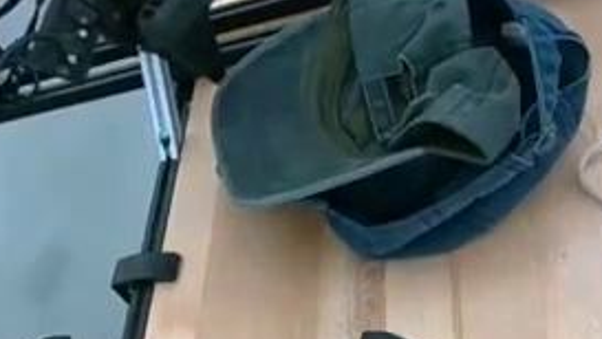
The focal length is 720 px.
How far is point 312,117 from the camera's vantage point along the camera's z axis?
1.859ft

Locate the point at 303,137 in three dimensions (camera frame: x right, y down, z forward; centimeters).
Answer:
(-0.1, -2.4, 55.9)

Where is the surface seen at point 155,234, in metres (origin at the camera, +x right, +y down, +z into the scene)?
(-0.126, 0.056, 0.606)

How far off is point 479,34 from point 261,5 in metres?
0.244

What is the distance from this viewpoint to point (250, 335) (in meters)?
0.515

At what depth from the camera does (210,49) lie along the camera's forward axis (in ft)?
1.880

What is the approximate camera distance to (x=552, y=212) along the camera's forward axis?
0.512 metres

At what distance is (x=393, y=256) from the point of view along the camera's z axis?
1.706 feet

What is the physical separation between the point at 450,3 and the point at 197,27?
6.76 inches

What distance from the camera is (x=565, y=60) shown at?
49.4 centimetres

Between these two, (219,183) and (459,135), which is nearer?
(459,135)

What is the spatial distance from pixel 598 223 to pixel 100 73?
47.9 centimetres

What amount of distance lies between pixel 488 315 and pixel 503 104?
131 millimetres

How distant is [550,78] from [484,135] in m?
0.052

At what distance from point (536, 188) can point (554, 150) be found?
0.165 feet

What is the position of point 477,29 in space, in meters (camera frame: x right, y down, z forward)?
(0.115, -0.093, 0.533)

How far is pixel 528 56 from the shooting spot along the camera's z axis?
1.594ft

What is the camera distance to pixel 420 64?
52.8 cm

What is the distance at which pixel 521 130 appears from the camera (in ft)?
1.543
